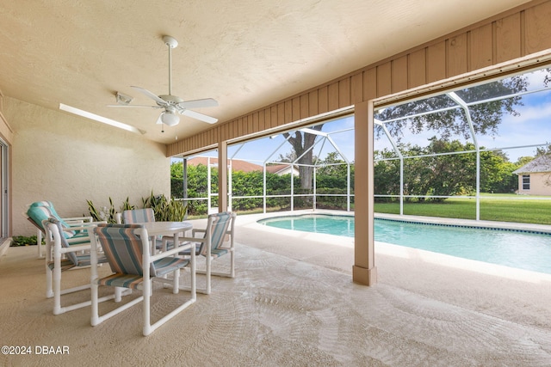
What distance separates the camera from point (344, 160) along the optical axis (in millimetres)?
10945

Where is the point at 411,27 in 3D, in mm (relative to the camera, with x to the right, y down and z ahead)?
(1238, -1430, 2309)

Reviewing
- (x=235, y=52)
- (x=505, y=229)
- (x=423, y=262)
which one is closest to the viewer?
(x=235, y=52)

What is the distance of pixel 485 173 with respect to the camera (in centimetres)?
1088

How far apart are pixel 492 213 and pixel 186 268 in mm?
13590

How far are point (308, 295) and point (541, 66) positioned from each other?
3.08 metres

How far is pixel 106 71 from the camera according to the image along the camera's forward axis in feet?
12.2

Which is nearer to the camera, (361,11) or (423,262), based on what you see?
(361,11)

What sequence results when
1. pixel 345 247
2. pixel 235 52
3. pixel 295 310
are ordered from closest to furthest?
1. pixel 295 310
2. pixel 235 52
3. pixel 345 247

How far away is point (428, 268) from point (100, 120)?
8263 millimetres

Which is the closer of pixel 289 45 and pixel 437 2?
pixel 437 2

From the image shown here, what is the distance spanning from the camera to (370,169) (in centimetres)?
317

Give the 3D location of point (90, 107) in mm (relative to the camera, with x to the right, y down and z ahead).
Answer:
(-4210, -1727, 5766)

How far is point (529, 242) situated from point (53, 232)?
8980mm

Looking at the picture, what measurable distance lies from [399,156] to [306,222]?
13.8ft

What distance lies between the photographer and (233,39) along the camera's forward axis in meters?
2.70

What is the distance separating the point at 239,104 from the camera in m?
4.54

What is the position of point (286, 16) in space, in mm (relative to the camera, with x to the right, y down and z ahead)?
(97, -1508, 2283)

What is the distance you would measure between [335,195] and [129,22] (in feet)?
32.8

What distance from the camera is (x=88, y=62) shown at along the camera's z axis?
3510mm

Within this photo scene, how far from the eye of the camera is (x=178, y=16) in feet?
7.84

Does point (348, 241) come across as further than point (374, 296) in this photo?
Yes

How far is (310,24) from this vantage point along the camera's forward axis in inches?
92.9
